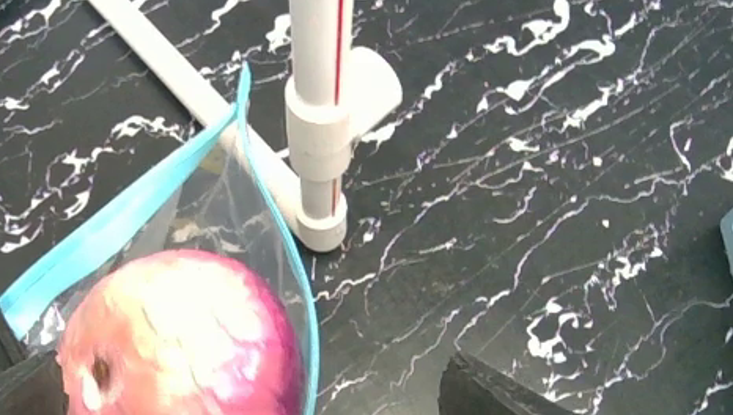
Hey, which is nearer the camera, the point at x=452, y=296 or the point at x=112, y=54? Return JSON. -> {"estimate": "point at x=452, y=296"}
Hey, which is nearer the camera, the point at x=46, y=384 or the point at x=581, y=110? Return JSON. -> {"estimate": "point at x=46, y=384"}
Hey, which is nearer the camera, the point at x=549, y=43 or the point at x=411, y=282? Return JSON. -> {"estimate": "point at x=411, y=282"}
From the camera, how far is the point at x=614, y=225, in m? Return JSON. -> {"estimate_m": 0.50}
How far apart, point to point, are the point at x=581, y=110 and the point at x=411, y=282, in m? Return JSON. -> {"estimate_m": 0.19}
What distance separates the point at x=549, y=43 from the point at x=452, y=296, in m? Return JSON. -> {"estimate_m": 0.22}
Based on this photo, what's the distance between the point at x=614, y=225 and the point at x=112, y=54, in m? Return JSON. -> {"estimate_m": 0.41}
